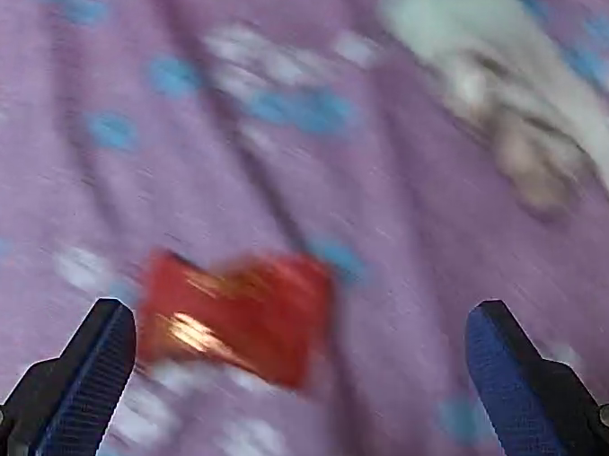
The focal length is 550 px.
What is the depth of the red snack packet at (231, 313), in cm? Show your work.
True size ~ 7.4 cm
Edge pixels: (143, 301), (327, 326)
Size in the image = sqrt((327 - 143)**2 + (326 - 301)**2) = 186 px
Distance = focal length * true size / size in the image = 550 * 7.4 / 186 = 21.9 cm
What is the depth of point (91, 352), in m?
0.090
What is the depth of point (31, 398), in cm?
7.6
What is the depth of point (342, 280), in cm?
21.6
